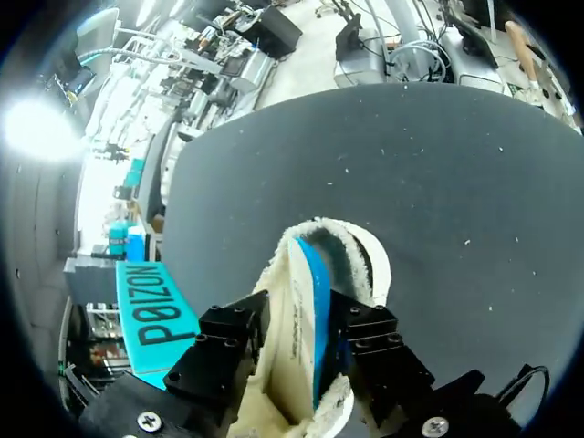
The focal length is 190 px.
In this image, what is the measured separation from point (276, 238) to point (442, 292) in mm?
154

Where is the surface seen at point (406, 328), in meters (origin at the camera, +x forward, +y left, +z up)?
(0.109, -0.079, -0.076)

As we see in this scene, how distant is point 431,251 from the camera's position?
10.7 centimetres

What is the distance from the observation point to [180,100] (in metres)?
2.372

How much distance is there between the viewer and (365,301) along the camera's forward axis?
8.8 centimetres

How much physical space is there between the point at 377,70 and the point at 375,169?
79.9 centimetres

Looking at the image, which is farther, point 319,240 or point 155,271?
point 155,271

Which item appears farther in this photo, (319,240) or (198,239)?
(198,239)

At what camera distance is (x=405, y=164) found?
0.122m

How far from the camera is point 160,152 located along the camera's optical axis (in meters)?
0.852

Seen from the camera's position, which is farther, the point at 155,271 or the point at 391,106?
the point at 155,271

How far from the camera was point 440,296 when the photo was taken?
0.323 ft

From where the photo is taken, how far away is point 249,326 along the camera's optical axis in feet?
0.235

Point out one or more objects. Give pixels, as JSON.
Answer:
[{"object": "blue-edged insole", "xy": [313, 301]}]

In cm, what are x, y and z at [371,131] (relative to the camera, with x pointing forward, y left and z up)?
(14.0, -6.2, 7.7)

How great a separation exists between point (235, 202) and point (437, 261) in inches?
9.05

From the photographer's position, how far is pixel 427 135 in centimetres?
11.1

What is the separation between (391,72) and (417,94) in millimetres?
768
